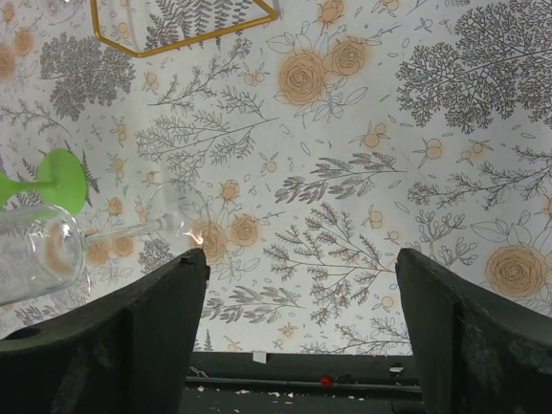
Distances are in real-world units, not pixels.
Length of the straight line joining pixel (x=247, y=157) and pixel (x=242, y=125)?
Answer: 0.028 m
Along the viewing direction, how far away is pixel (x=462, y=220)?
Answer: 0.297 m
I'm checking: pixel (x=516, y=149) further than 0.38 m from the camera?
Answer: no
I'd like the distance from the camera to pixel (x=242, y=125).
Answer: 0.366 m
